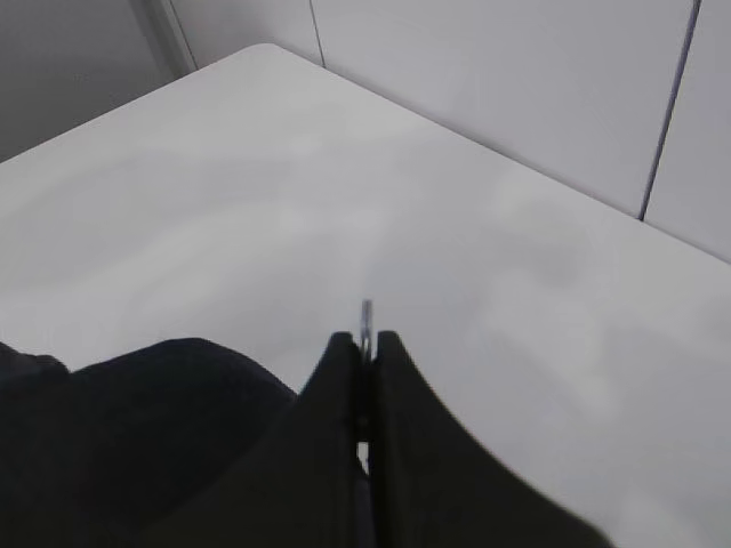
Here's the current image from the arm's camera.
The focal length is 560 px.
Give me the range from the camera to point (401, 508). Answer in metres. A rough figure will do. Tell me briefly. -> About 0.06 metres.
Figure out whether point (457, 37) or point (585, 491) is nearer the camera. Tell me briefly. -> Point (585, 491) is in front.
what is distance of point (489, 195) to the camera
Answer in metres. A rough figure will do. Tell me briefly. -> The camera is 0.46 metres from point (489, 195).
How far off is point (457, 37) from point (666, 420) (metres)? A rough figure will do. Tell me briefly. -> They're about 0.32 metres apart.
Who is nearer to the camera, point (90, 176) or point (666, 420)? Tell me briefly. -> Point (666, 420) is closer to the camera.
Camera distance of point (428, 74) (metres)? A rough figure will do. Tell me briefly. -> It's 0.51 metres away.
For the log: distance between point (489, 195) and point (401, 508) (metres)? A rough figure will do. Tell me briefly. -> Around 0.41 metres.
